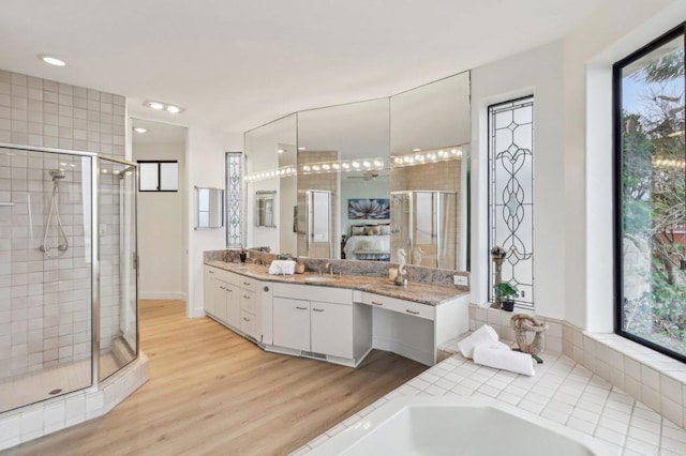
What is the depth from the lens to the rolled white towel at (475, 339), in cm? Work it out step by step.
Opposite edges: (460, 352), (495, 330)
Real span across the view ≈ 27.6 cm
Apparent span = √((495 - 460)² + (352 - 330)²) = 41 px
Focal length ≈ 330 px
Distance from the camera = focal length × real span / apparent span = 330 × 27.6 / 41 = 222.1 cm
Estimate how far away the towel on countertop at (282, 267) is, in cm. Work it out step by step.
Opposite edges: (268, 268), (295, 268)
Real span across the view ≈ 30.7 cm
Apparent span = 295 - 268 = 27 px
Distance from the camera = focal length × real span / apparent span = 330 × 30.7 / 27 = 375.2 cm
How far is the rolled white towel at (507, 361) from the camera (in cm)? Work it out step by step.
Opposite edges: (473, 352), (533, 366)
Real span across the view ≈ 37.7 cm
Apparent span = √((533 - 473)² + (366 - 352)²) = 62 px
Distance from the camera = focal length × real span / apparent span = 330 × 37.7 / 62 = 200.7 cm
